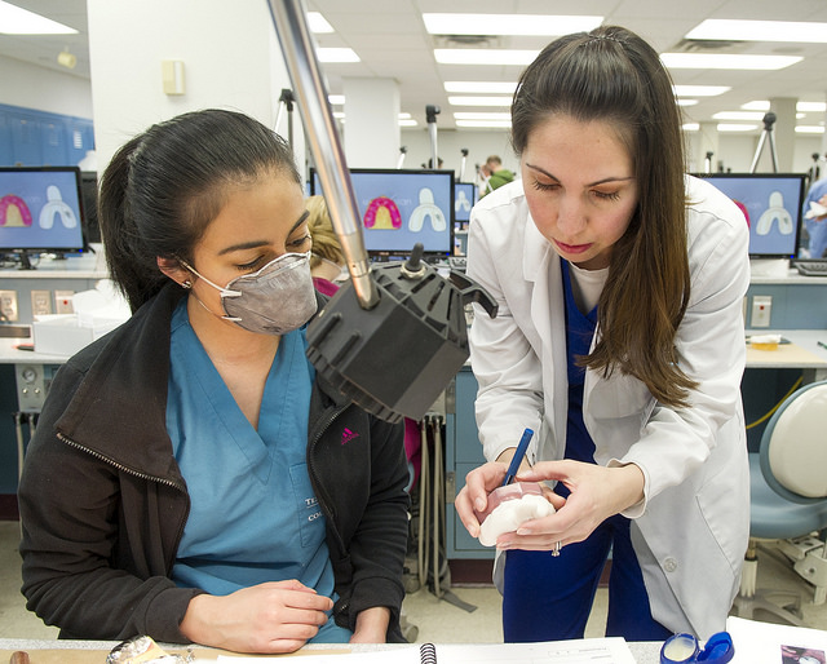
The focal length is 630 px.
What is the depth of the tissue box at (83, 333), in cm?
209.4
